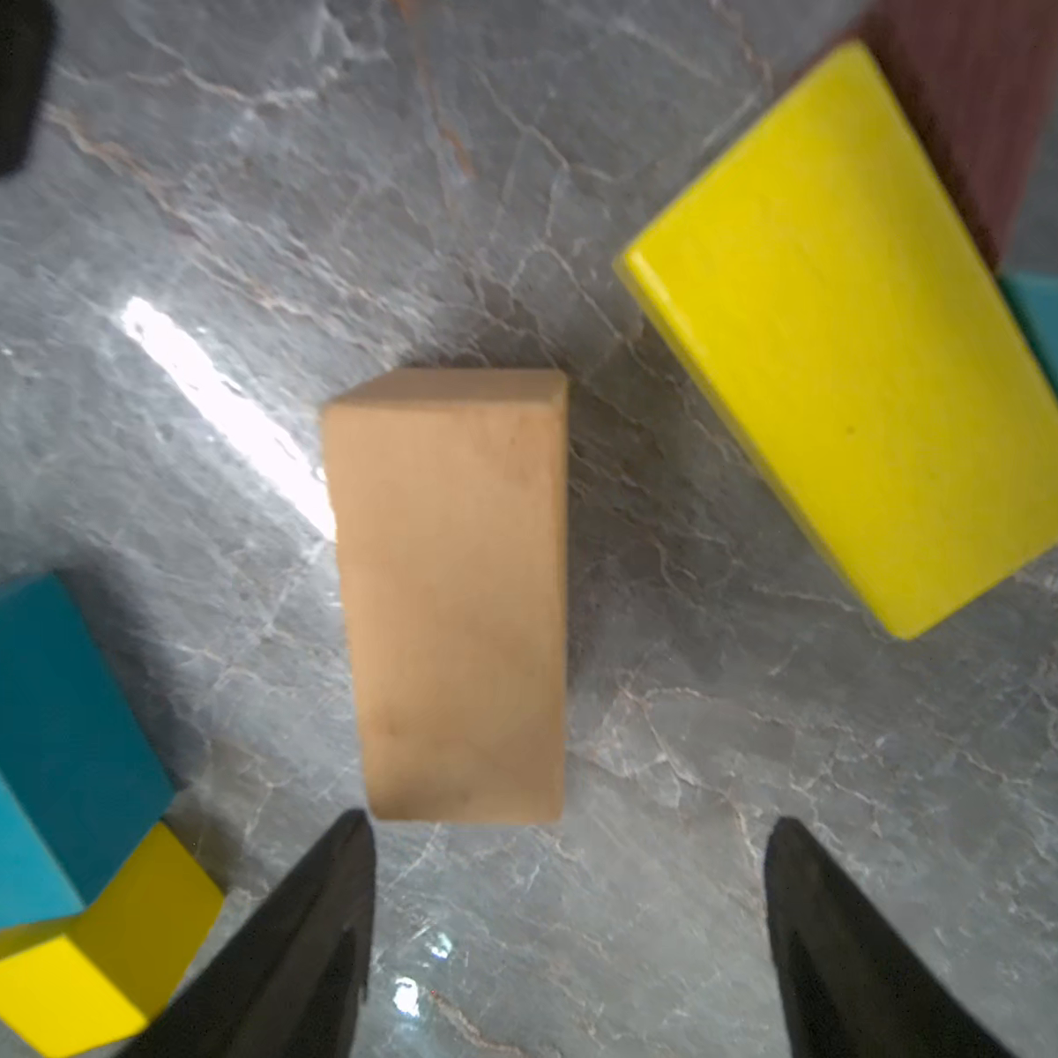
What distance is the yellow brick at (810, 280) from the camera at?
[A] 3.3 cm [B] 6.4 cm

[B] 6.4 cm

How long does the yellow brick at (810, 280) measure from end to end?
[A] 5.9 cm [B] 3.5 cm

[A] 5.9 cm

